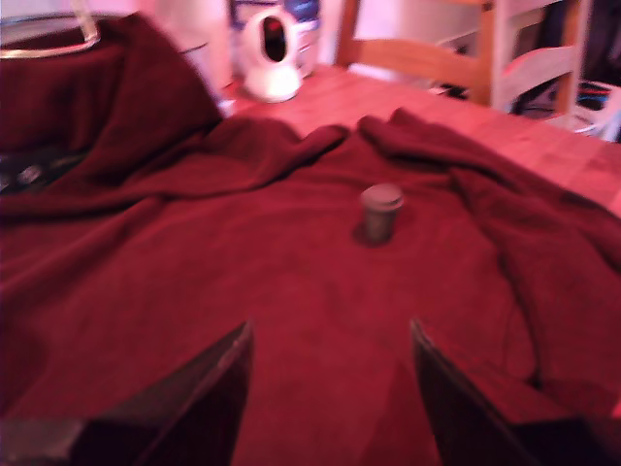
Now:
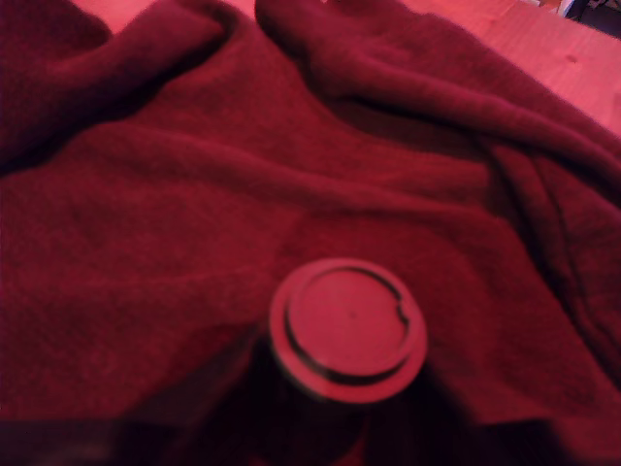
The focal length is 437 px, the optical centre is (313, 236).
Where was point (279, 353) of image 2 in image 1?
[364, 201]
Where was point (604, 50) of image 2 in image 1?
[550, 133]
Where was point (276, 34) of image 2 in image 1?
[365, 135]
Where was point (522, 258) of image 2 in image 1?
[459, 204]
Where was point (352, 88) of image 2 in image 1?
[395, 151]
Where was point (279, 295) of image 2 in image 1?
[364, 191]
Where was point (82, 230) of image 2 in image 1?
[301, 195]
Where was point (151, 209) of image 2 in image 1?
[321, 190]
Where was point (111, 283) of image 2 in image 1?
[312, 206]
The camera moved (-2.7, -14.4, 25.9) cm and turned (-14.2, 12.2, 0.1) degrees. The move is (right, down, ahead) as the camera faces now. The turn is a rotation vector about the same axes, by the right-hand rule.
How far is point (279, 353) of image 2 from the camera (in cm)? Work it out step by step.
Match in image 1: (364, 201)
Lens distortion: small
Without the rotation = (364, 201) rotated by (14.2, -12.2, -0.1) degrees = (270, 87)
Disparity in y = 87 - 353 = -266 px
Pixels from centre = 87 - 236 = -149 px
Depth = (focal length * move down - pixels from centre * move ahead) / disparity = (437 * (-14.4) - (-149) * 25.9) / (-266) = (-6292.8 - (-3859.1)) / (-266) = -2433.7 / (-266) = 9.1 cm
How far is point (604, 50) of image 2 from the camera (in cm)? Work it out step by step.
Match in image 1: (550, 133)
Lens distortion: small
Without the rotation = (550, 133) rotated by (14.2, -12.2, -0.1) degrees = (455, 24)
Disparity in x = 455 - 604 = -149 px
Pixels from centre = 455 - 313 = 142 px
Depth = (focal length * move right - pixels from centre * move ahead) / disparity = (437 * (-2.7) - 142 * 25.9) / (-149) = (-1179.9 - 3677.8) / (-149) = -4857.7 / (-149) = 32.6 cm
